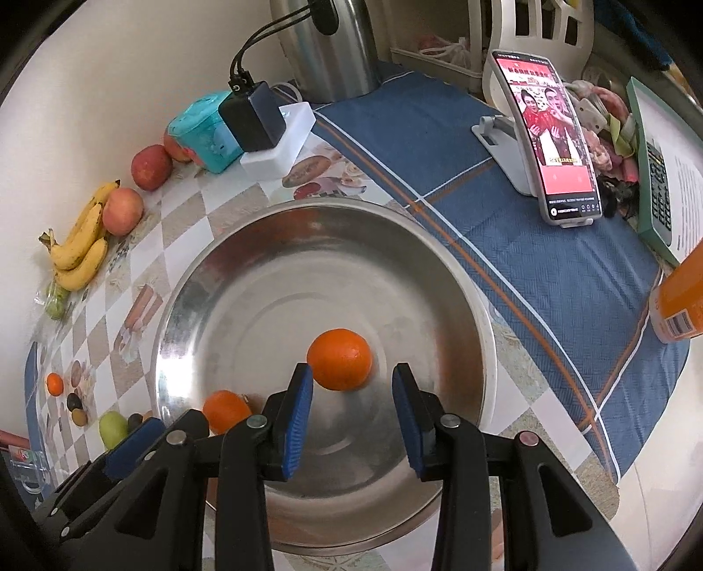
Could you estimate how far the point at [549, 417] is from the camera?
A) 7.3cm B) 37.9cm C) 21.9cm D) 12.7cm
D
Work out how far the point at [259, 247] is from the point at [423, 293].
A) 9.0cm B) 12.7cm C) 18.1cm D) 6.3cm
B
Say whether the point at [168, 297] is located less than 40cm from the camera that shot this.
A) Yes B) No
A
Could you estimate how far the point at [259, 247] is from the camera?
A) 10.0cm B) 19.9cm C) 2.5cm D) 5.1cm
B
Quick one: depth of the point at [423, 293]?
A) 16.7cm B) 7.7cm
A
